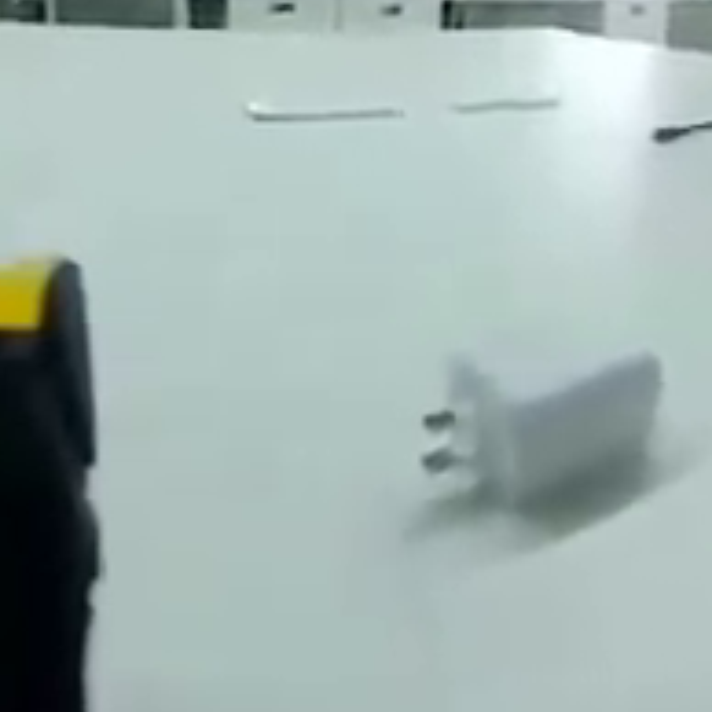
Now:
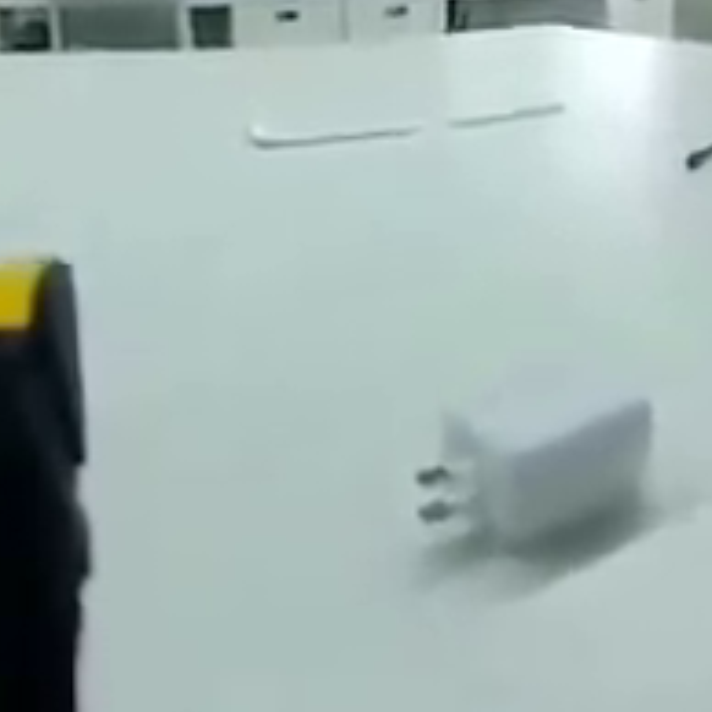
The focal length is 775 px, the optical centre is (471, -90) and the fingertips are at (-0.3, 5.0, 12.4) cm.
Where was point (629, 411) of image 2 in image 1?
[636, 363]
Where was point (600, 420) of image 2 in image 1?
[607, 370]
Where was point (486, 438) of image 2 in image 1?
[492, 382]
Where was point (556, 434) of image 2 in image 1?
[561, 386]
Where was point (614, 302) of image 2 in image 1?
[611, 278]
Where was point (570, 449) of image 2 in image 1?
[577, 399]
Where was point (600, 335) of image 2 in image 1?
[597, 307]
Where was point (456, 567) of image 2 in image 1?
[460, 520]
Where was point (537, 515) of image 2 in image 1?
[544, 466]
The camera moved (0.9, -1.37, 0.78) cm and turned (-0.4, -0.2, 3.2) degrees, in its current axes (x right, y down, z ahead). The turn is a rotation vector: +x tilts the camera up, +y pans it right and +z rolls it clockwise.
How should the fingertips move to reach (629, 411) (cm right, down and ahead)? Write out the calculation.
In image 1: (636, 363)
Lens distortion: too large to triangulate
Depth by eye ≈ 16.5 cm
Right of the camera ≈ 4.1 cm
Down from the camera ≈ 12.8 cm
Offset = (right, down, depth) − fingertips = (4.1, 12.8, 16.5) − (-0.3, 5.0, 12.4) = (4.4, 7.8, 4.1) cm
Between the fingers? no
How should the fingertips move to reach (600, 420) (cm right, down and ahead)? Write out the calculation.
In image 1: (607, 370)
Lens distortion: too large to triangulate
Depth by eye ≈ 16.0 cm
Right of the camera ≈ 3.2 cm
Down from the camera ≈ 12.7 cm
Offset = (right, down, depth) − fingertips = (3.2, 12.7, 16.0) − (-0.3, 5.0, 12.4) = (3.5, 7.7, 3.6) cm
Between the fingers? no
